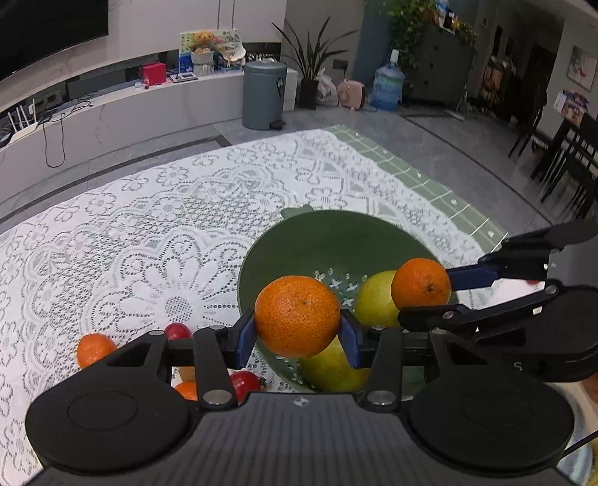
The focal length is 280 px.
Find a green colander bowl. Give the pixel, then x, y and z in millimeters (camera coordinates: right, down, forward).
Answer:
[284,243], at (-15, -7, 277)

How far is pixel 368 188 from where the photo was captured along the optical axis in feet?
1.560

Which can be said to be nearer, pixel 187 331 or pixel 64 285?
pixel 187 331

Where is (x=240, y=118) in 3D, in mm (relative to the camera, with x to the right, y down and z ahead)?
(-385, -854, 1649)

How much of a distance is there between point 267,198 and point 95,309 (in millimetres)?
293

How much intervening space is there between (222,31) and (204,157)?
151.9 cm

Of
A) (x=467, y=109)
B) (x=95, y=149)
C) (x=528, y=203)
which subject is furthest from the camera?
(x=467, y=109)

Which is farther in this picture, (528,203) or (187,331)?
(528,203)

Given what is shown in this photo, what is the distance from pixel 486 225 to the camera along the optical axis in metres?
0.458

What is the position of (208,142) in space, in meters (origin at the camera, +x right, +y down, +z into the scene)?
(-0.509, -0.598, 1.418)

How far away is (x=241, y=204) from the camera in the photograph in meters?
0.408

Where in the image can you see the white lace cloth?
[150, 224]

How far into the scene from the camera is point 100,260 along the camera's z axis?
30.6cm

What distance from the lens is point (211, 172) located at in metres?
0.463

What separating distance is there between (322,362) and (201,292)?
0.160 metres

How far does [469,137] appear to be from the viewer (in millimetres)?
2188

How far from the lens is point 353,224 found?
29.6cm

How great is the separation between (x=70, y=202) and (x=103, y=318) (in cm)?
28.1

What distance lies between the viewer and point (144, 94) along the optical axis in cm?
118.3
